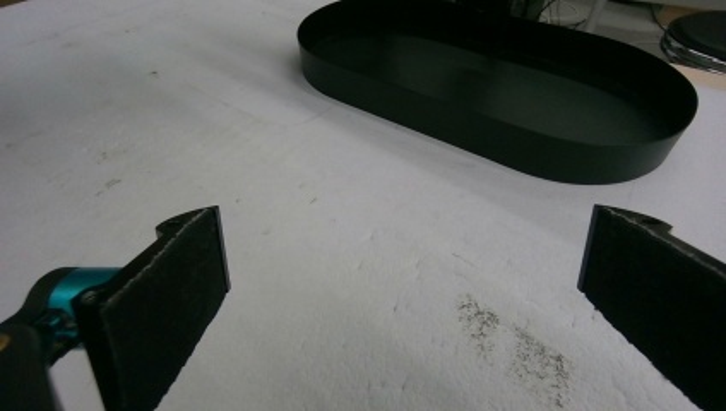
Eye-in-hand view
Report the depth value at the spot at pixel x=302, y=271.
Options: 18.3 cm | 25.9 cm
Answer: 18.3 cm
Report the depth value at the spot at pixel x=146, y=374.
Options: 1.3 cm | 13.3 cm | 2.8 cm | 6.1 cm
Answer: 6.1 cm
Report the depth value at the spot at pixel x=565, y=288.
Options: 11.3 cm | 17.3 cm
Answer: 17.3 cm
